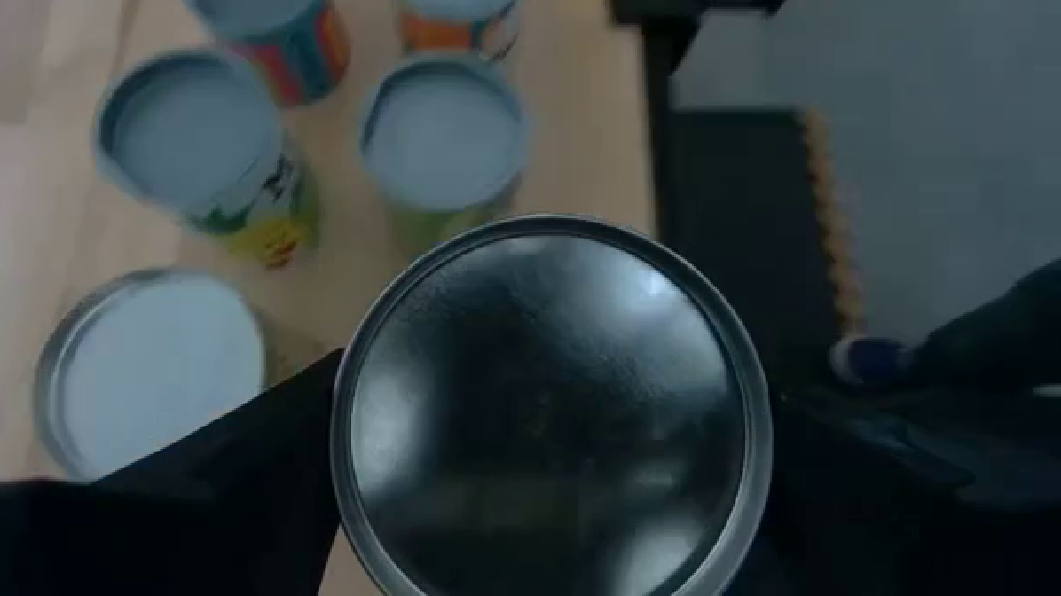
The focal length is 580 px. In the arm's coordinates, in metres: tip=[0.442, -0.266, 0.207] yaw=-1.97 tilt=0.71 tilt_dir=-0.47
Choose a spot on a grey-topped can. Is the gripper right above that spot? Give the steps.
Grey-topped can: at (444, 133)
Going straight down, the gripper lands at: (550, 382)
Offset right in the image ≈ -0.026 m
Offset up in the image ≈ 0.107 m
Image right, in the arm's axes = (cos(yaw), sin(yaw)) = (cos(-1.97), sin(-1.97)) = (-0.389, -0.921)
Image up, in the arm's axes = (-sin(yaw), cos(yaw)) = (0.921, -0.389)
Move = offset right × image right + offset up × image up = -0.026 × (-0.389, -0.921) + 0.107 × (0.921, -0.389) = (0.109, -0.018) m
New position = tip + move = (0.442, -0.266) + (0.109, -0.018) = (0.551, -0.284) m
Length of the move = √(0.109² + (-0.018)²) = 0.110 m
Lined up (within 0.02 m)? 0.110 ≥ 0.02, so no
